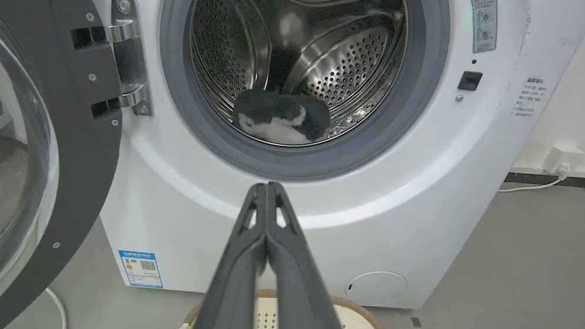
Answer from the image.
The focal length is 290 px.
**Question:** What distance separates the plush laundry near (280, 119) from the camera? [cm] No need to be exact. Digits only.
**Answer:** 49

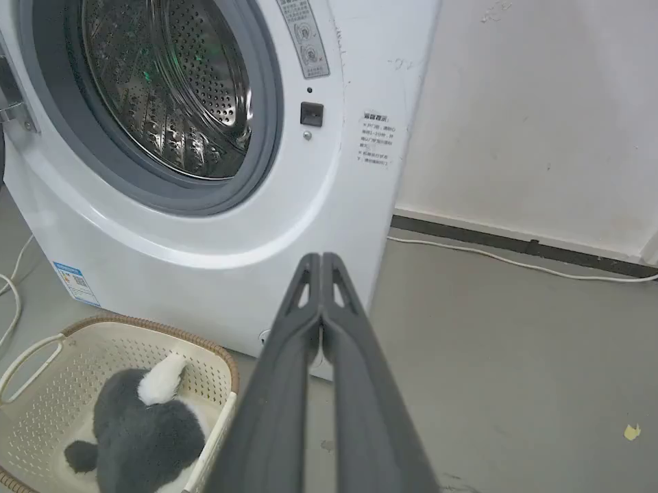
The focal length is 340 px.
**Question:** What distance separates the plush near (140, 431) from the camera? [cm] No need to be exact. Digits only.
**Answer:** 42

